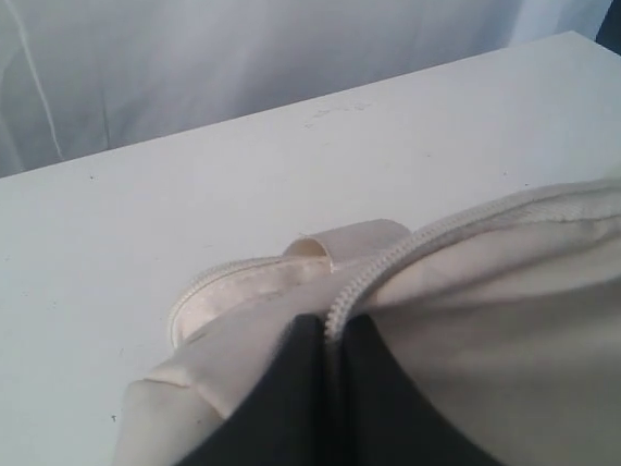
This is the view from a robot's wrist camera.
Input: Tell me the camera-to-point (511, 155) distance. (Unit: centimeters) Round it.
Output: 55 centimeters
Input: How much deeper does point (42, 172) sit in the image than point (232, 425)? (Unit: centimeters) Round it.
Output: 37 centimeters
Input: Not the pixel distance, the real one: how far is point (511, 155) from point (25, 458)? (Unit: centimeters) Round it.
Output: 48 centimeters
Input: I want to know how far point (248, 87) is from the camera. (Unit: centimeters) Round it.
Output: 59 centimeters
